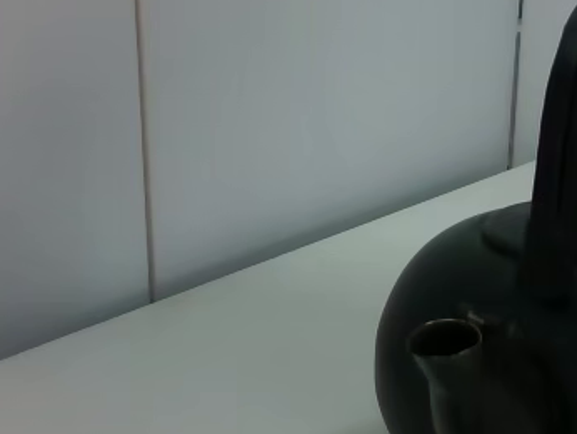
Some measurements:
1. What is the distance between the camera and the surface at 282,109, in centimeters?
59.0 centimeters.
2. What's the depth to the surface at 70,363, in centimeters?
43.7 centimeters.
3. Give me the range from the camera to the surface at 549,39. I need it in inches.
31.2 inches.
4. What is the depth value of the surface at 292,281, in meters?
0.540 meters.
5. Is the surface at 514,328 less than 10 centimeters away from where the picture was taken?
No.
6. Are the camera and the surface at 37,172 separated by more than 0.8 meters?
No.
